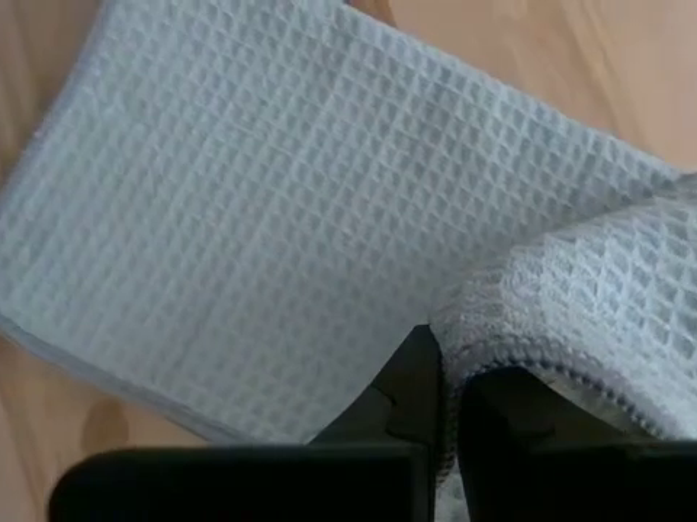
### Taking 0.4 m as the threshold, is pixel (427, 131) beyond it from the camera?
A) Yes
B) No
B

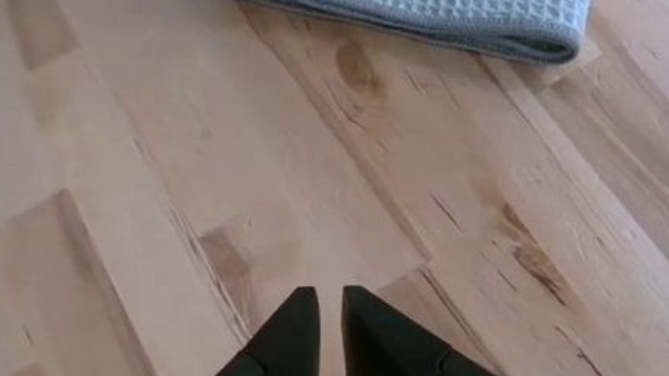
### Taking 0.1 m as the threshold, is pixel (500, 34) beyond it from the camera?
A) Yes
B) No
A

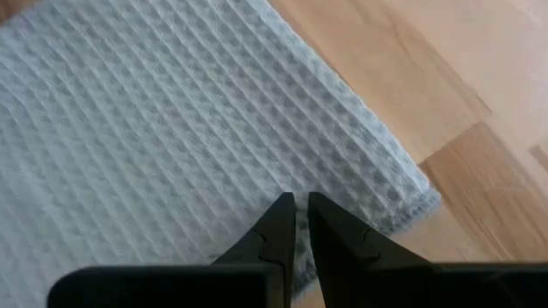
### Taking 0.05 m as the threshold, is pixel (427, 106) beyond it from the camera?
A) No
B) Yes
B

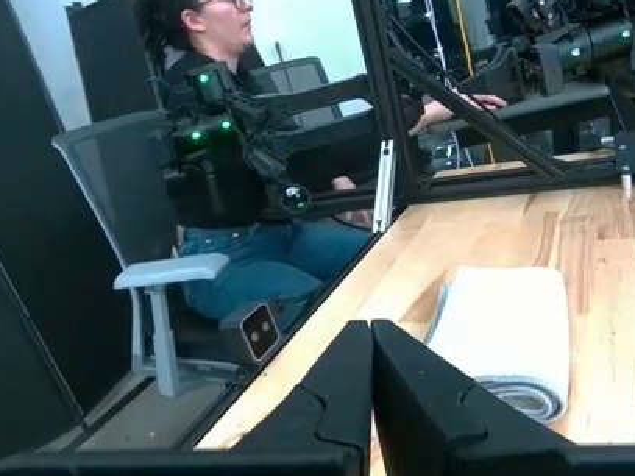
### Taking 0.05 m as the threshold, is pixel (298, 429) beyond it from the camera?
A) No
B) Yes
B

